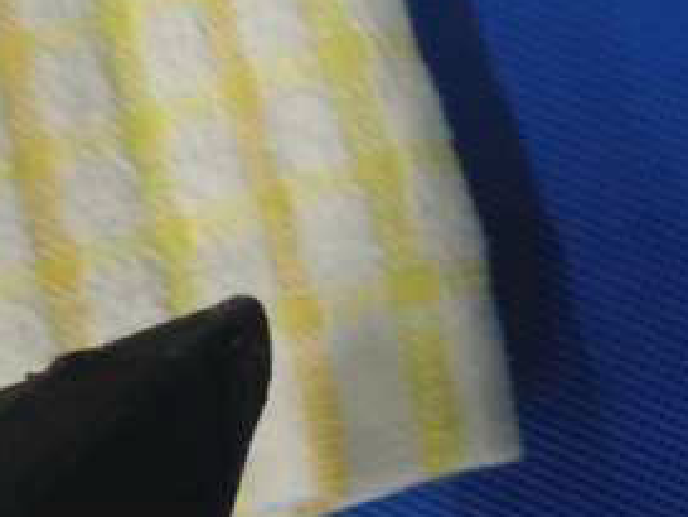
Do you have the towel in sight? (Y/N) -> Y.
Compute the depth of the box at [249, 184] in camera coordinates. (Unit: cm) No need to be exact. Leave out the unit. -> Box not found.
